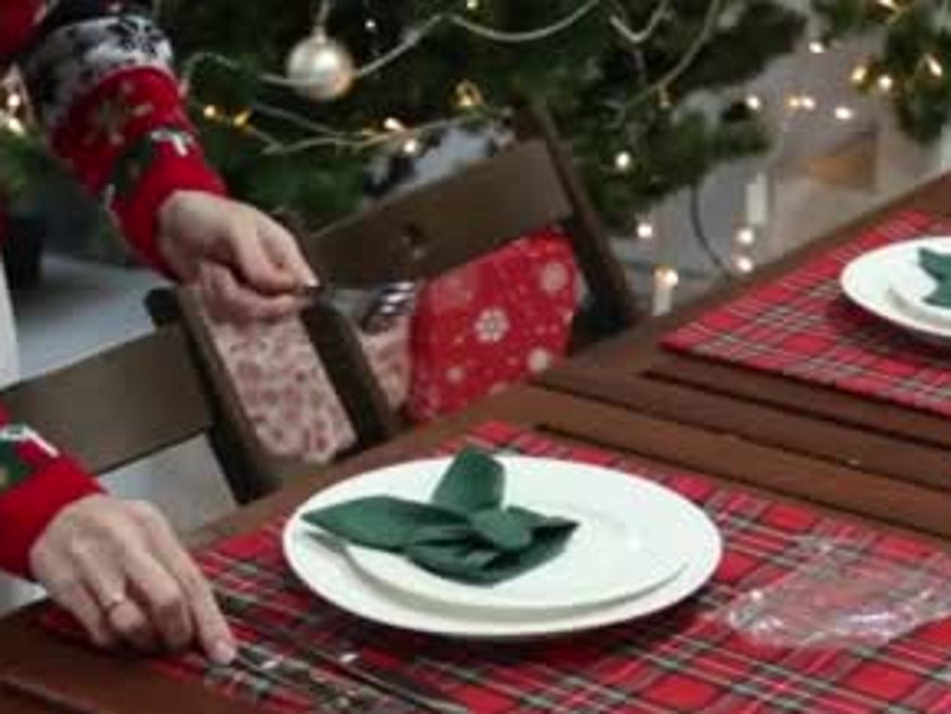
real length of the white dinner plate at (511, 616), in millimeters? 304 millimeters
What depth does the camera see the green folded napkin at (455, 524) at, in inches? 103.5 inches
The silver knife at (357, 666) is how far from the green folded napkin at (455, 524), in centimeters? 17.4 centimeters
